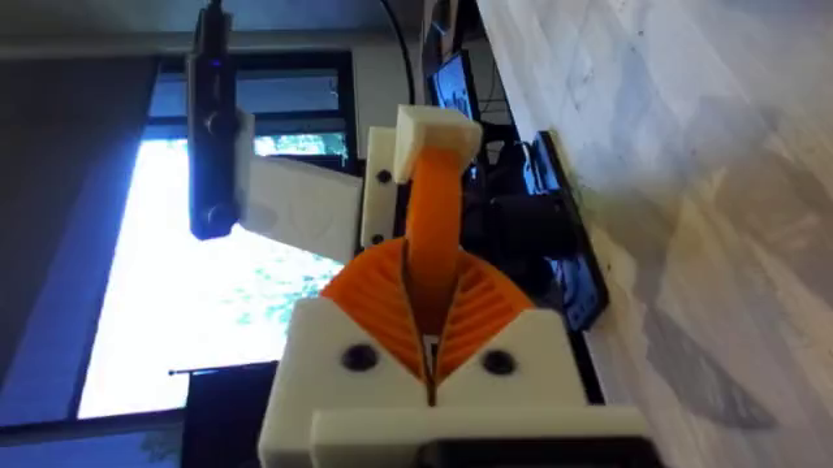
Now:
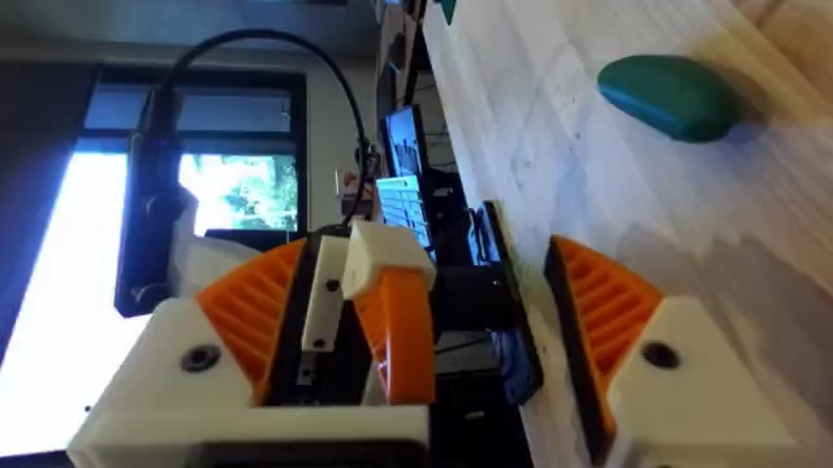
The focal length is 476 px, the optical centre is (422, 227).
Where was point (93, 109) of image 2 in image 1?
[155, 98]
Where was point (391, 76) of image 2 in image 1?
[436, 39]
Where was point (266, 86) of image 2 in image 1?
[313, 65]
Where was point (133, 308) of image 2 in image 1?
[207, 229]
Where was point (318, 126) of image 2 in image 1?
[366, 102]
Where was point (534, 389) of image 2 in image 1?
[599, 309]
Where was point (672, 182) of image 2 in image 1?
[749, 49]
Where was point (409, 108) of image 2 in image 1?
[457, 57]
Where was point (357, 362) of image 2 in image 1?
hidden
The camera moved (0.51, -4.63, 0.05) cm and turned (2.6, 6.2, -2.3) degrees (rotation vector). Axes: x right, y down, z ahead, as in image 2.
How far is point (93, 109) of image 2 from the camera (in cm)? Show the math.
Match in image 1: (155, 98)
Lens distortion: small
Without the rotation = (155, 98) rotated by (-2.6, -6.2, 2.3) degrees = (92, 101)
Shift in y = 101 - 109 = -8 px, too small to triangulate
Depth by eye ≈ 288.1 cm
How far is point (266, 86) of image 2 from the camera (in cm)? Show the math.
Match in image 1: (313, 65)
Lens distortion: small
Without the rotation = (313, 65) rotated by (-2.6, -6.2, 2.3) degrees = (266, 79)
Shift in y = 79 - 86 = -7 px, too small to triangulate
Depth by eye ≈ 338.5 cm
